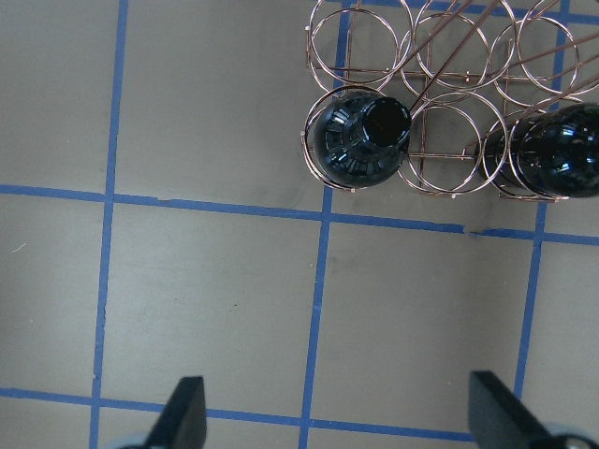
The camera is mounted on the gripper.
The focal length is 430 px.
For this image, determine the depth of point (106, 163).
48.5 centimetres
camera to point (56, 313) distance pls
49.7 centimetres
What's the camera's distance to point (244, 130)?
48.0 centimetres
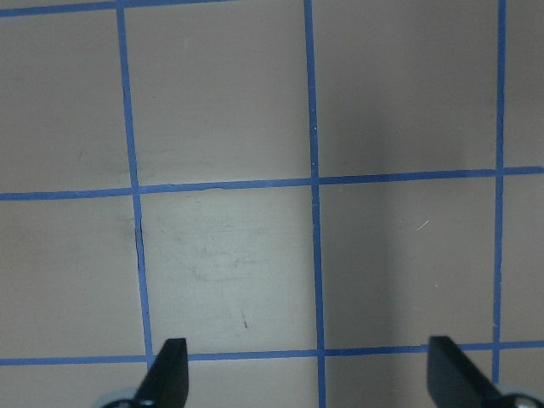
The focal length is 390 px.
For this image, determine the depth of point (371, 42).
50.2 centimetres
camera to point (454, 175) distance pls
51.7 centimetres
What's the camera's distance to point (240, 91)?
51.3 centimetres
